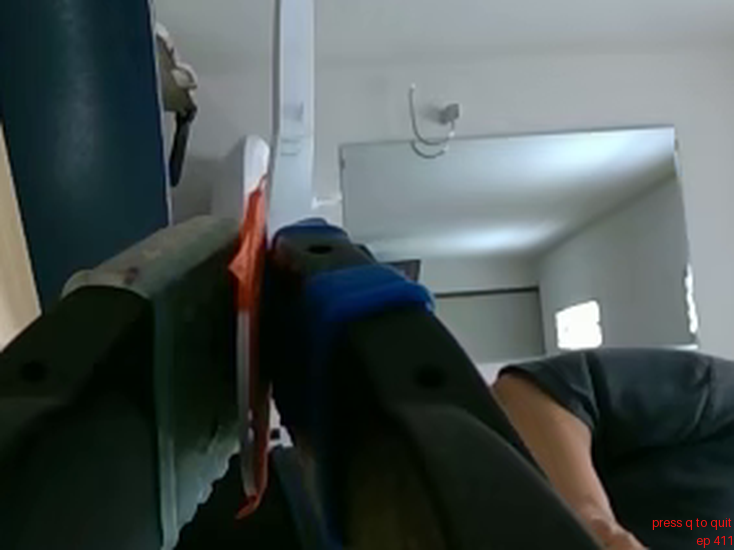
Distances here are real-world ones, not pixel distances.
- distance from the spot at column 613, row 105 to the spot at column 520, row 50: 0.3 m.
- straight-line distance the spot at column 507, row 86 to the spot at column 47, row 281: 2.5 m.
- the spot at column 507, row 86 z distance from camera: 3.0 m.
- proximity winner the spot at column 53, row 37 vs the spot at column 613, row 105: The spot at column 53, row 37.
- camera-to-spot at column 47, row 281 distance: 0.6 m.
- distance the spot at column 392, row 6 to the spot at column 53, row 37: 2.1 m.
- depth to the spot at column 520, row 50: 2.9 m.
